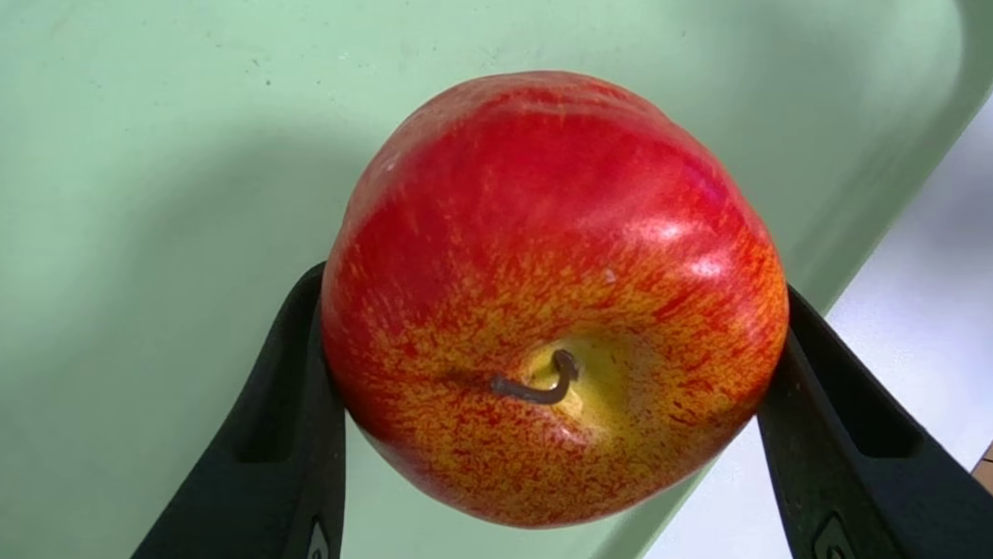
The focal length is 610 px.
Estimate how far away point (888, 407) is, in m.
0.084
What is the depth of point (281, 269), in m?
0.180
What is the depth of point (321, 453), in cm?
8.3
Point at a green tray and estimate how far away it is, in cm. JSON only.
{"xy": [151, 106], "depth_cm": 16.6}
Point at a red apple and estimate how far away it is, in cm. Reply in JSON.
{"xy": [553, 231], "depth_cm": 7.5}
